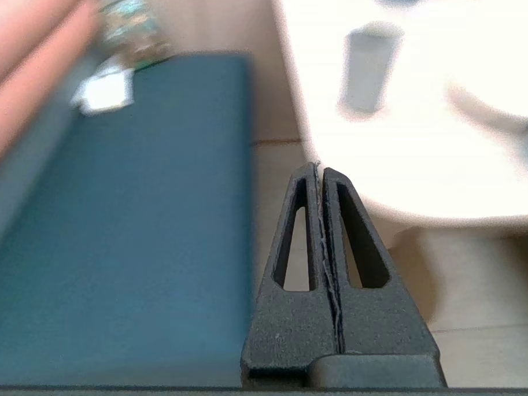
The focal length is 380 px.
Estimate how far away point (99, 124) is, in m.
1.026
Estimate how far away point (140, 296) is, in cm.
63.3
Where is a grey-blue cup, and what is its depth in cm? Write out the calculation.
Pixel: (372, 42)
Edge pixels: (346, 59), (388, 72)
Size in the image = sqrt((388 - 346)^2 + (72 - 59)^2) = 44 px
True size ≈ 6.2 cm
Distance = focal length * true size / size in the image = 380 * 6.2 / 44 = 53.5 cm
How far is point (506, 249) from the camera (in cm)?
125.2
